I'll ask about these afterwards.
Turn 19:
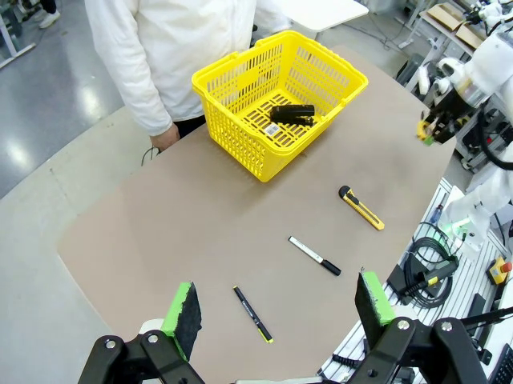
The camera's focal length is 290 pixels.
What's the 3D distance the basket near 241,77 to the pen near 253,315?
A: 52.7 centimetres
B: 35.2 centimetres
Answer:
A
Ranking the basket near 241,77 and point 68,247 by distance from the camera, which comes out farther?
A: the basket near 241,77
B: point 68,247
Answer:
A
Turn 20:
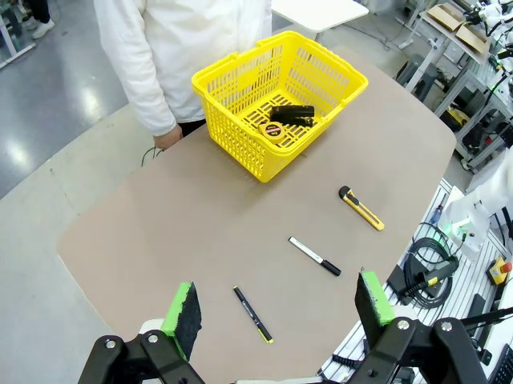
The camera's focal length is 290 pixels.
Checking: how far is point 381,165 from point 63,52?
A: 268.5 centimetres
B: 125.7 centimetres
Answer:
A
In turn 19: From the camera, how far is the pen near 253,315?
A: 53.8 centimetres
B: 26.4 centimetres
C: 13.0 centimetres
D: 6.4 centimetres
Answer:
A
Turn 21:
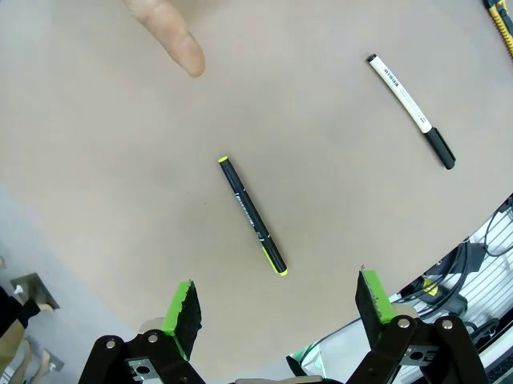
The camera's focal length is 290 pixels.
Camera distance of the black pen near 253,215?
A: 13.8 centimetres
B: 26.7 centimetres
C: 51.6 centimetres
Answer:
B
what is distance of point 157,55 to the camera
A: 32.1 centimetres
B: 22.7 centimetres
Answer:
B
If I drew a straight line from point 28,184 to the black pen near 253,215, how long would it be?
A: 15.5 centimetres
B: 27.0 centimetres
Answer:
B
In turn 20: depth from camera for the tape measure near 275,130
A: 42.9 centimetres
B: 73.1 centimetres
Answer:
B
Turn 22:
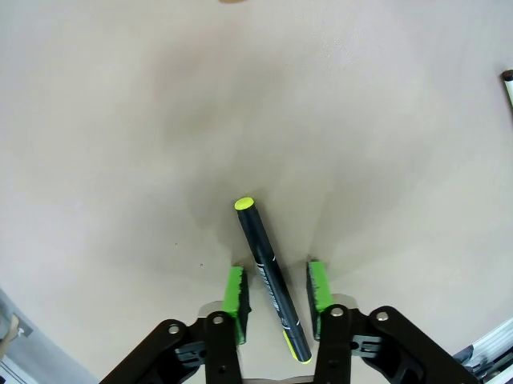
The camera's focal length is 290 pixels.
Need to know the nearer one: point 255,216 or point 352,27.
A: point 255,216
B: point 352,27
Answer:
B
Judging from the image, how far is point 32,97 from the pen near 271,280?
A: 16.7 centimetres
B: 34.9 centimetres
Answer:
A
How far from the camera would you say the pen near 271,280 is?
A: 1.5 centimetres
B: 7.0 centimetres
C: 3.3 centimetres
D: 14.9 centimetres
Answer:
D
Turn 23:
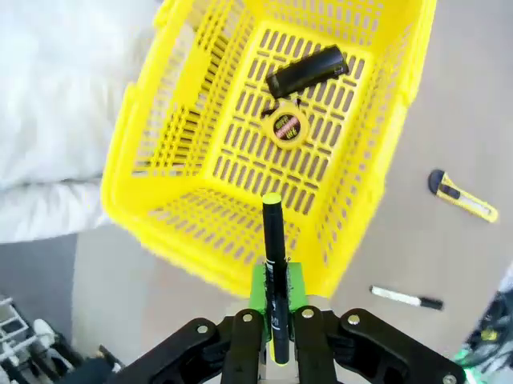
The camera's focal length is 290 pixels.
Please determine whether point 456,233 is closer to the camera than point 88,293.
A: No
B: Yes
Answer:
B
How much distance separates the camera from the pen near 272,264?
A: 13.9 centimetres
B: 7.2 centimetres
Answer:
A
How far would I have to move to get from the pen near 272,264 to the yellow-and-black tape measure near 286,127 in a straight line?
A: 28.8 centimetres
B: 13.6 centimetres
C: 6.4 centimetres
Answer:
A
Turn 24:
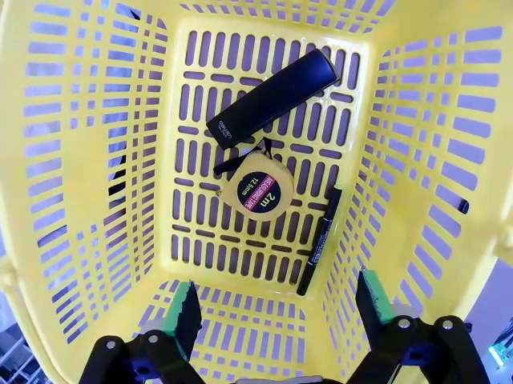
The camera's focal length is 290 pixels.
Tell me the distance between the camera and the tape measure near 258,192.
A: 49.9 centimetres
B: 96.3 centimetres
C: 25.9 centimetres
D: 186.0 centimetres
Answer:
C
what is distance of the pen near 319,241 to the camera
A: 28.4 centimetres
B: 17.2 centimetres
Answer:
A
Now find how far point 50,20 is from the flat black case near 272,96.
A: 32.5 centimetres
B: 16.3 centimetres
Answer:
B
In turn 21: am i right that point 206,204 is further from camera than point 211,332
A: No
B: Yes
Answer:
A
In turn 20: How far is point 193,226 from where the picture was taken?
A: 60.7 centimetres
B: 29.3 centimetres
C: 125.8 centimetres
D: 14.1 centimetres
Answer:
A
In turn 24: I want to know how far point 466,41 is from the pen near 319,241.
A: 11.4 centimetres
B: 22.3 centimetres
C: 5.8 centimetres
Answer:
B
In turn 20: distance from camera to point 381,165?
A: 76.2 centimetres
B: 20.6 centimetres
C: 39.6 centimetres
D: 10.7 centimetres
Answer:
A
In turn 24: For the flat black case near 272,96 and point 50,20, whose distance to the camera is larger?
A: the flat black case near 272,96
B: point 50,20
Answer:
A
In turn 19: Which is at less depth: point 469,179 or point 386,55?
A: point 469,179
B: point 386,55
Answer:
A
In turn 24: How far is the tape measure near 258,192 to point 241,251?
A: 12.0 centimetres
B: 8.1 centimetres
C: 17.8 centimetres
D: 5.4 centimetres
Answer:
B
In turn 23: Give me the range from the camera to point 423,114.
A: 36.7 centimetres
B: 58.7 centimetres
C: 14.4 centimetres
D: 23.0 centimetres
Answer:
A
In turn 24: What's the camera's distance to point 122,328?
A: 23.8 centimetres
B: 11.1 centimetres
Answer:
A
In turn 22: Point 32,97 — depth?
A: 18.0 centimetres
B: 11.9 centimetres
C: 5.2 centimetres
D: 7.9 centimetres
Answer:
B
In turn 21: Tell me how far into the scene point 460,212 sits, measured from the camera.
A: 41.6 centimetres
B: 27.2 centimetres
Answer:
B
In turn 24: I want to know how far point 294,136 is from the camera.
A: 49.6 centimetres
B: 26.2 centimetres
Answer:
B
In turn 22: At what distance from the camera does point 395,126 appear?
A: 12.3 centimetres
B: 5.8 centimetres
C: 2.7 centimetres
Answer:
A
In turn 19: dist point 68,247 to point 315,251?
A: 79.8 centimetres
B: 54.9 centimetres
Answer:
B
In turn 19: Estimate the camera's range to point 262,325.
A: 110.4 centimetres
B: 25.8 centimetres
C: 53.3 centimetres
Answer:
C
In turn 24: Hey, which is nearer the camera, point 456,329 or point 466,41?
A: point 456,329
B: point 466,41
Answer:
A
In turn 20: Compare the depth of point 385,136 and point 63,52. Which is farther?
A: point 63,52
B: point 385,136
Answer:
A
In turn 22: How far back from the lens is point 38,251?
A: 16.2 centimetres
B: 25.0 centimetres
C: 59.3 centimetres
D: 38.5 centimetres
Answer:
A
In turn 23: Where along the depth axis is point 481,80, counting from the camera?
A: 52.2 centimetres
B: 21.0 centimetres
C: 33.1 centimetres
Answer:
C
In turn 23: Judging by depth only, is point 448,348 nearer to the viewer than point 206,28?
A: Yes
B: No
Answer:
B
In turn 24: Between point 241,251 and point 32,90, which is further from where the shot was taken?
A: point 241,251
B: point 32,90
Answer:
A
